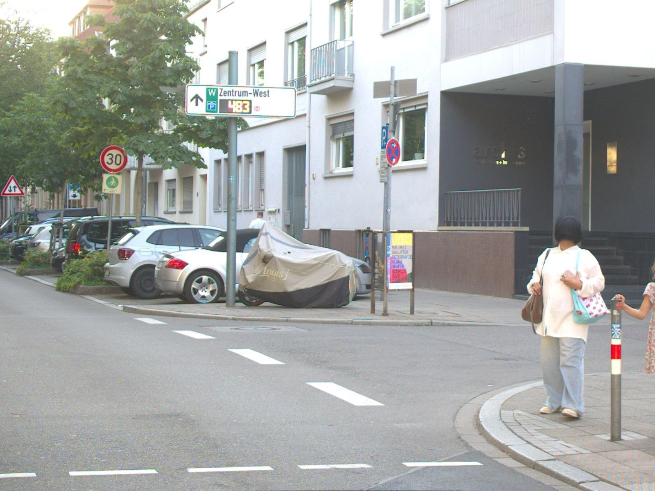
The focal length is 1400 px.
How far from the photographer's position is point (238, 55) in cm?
4620

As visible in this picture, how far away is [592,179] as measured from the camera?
2839cm

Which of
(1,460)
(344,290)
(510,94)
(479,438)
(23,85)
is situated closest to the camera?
(1,460)

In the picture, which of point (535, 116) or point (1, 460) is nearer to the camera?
point (1, 460)

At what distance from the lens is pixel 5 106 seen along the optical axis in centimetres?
6090

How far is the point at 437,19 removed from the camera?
28898mm

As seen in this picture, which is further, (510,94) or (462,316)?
(510,94)

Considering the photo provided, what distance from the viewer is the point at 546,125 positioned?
28727mm

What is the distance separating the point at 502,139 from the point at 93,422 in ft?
63.1

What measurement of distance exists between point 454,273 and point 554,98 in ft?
13.8

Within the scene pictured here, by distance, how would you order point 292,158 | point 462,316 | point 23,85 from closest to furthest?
point 462,316, point 292,158, point 23,85

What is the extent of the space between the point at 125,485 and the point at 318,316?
43.2 feet

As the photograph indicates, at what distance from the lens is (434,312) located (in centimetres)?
2189

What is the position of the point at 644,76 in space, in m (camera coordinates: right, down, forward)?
(5.57, -2.95, 24.58)

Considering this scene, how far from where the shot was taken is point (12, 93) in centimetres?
6104

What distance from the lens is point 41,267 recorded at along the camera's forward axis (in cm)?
4039

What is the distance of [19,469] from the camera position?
27.4 feet

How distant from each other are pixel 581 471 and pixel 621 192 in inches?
725

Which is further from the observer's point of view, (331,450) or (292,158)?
(292,158)

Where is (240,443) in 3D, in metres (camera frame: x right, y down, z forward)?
(-0.59, 1.33, 9.49)

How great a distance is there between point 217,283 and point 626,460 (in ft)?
53.1

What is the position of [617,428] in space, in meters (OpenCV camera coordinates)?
(2.10, 1.32, 10.15)

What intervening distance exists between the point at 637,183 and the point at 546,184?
10.1 ft
